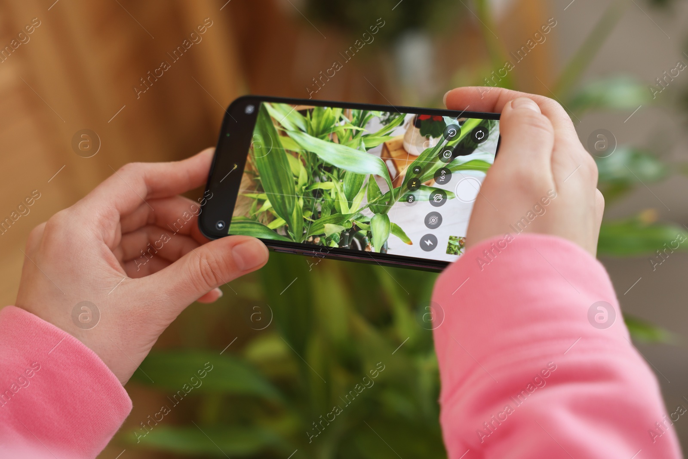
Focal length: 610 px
### Depth to the green leaf seen at column 213, row 380, please. I need it in centimetres.
37.4cm

### Is distance camera to the smartphone seen at column 349, row 178 smaller than 66cm? Write 1 for yes and 0 for no.
1

### How far is the smartphone seen at column 349, row 178 away from the green leaf seen at column 213, row 380 in centimetres?
17.0cm

### I'm trying to tell which is farther from the camera, the spot at column 496, row 217 or the spot at column 415, row 136.
the spot at column 415, row 136

### What is the distance between the camera and the spot at column 419, row 145 in centimetres?
28.0cm

### Is the separation between the spot at column 399, row 125 and the camera under 40cm? Write 1 for yes and 0 for no.
1

### I'd like to know the distance between the spot at column 496, row 217 and the spot at column 415, row 136. I need it in centimetres.
7.9cm

### What's the length of the vector from the spot at column 419, row 145 to the spot at column 399, row 125 in centimetres?
1.4cm

